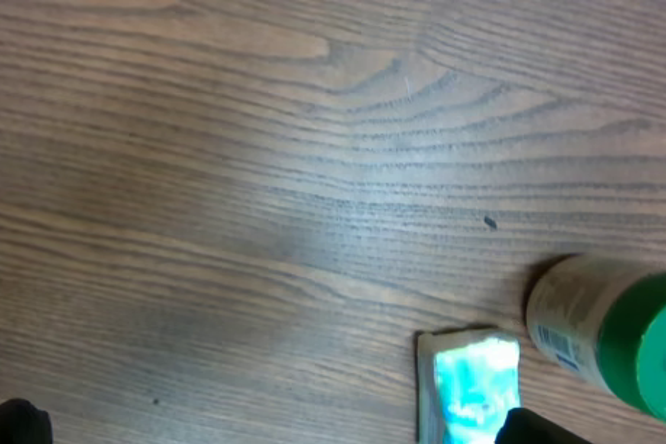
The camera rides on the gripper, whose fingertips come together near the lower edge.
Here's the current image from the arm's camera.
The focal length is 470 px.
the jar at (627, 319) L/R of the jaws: Right.
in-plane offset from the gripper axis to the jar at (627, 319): 154 millimetres to the right and 38 millimetres down.
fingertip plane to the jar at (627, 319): 99 millimetres.
